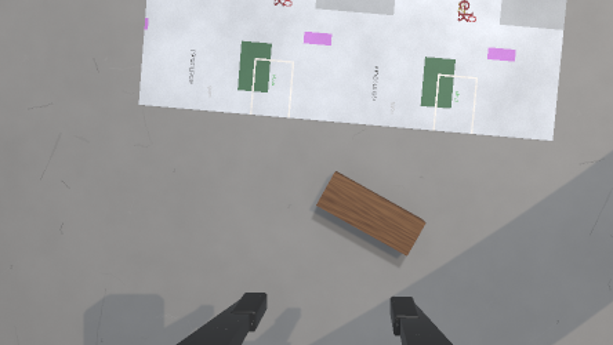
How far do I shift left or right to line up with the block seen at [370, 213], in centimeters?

2.0 to the right

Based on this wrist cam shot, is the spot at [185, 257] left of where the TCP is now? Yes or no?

Yes.

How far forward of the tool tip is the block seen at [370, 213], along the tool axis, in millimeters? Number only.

126

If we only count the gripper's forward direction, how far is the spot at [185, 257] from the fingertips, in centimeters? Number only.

14.0

